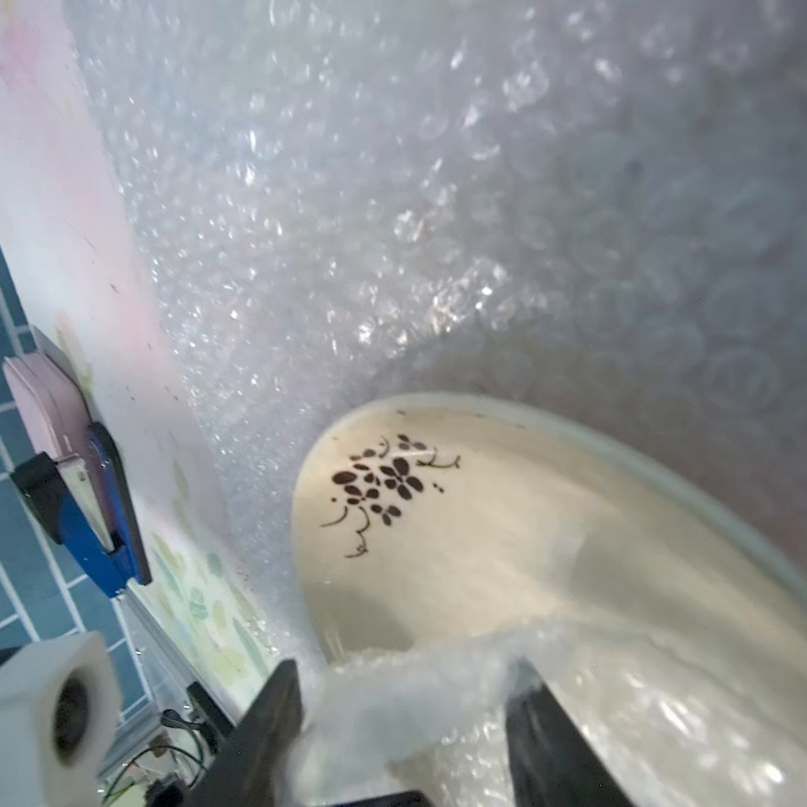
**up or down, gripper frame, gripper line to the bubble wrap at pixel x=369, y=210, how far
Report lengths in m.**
Up 0.080 m.

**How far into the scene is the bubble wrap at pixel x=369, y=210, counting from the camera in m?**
About 0.107 m.

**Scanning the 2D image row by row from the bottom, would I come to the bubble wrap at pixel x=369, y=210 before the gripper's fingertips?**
No.

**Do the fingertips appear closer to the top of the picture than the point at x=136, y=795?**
Yes.

